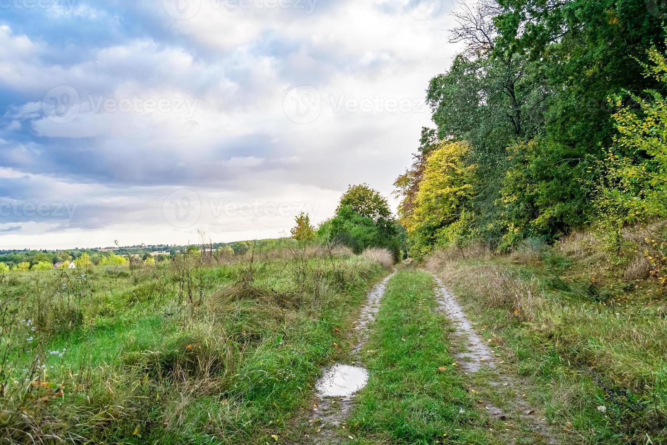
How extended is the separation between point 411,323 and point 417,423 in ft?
13.5

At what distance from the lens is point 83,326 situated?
18.9ft

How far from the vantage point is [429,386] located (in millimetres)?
4461

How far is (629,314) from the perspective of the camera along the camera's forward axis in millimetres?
6020

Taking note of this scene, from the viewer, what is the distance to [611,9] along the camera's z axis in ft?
29.7

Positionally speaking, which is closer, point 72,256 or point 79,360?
point 79,360

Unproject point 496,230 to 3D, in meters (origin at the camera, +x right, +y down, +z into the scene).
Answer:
(9.41, 0.49, 19.20)

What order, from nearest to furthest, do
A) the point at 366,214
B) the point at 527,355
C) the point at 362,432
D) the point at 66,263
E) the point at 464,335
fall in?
the point at 362,432 → the point at 527,355 → the point at 464,335 → the point at 66,263 → the point at 366,214

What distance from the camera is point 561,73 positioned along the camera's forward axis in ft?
38.5

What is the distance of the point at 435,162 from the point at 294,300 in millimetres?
20072

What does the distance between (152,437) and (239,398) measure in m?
1.13

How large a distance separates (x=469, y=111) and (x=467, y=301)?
11203mm

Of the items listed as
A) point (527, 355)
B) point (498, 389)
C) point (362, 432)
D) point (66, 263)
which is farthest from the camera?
point (66, 263)

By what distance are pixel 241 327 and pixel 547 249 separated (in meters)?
13.7

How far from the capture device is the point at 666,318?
4969mm

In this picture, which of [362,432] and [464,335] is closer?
[362,432]

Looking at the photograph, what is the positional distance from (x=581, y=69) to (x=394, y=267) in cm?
2242

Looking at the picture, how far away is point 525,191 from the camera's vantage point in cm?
1498

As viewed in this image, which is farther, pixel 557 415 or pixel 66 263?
pixel 66 263

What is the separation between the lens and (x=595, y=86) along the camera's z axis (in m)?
10.5

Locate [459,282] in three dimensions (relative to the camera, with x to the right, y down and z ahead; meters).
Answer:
(4.80, 2.29, 12.66)

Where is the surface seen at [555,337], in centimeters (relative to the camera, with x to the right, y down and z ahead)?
(371, 191, 554)

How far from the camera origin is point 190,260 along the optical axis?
390 inches
